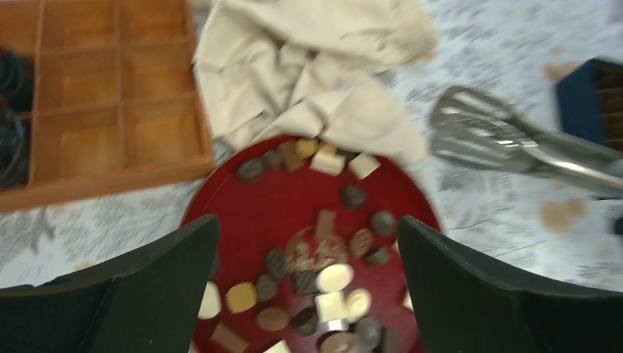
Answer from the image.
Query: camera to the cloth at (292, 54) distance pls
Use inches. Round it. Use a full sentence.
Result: The cloth at (292, 54) has a depth from the camera of 16 inches.
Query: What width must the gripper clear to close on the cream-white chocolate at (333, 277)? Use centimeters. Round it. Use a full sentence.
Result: In reality, the cream-white chocolate at (333, 277) is 3 centimeters wide.
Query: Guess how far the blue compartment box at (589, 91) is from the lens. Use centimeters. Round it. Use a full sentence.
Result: The depth of the blue compartment box at (589, 91) is 44 centimeters.
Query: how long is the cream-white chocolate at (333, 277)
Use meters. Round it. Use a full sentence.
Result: A ruler laid along the cream-white chocolate at (333, 277) would read about 0.04 meters.
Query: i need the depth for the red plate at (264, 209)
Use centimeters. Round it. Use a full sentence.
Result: Looking through the camera, the red plate at (264, 209) is about 37 centimeters away.
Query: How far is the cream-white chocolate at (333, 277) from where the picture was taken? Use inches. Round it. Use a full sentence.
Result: Along the camera's viewing axis, the cream-white chocolate at (333, 277) is 13 inches out.
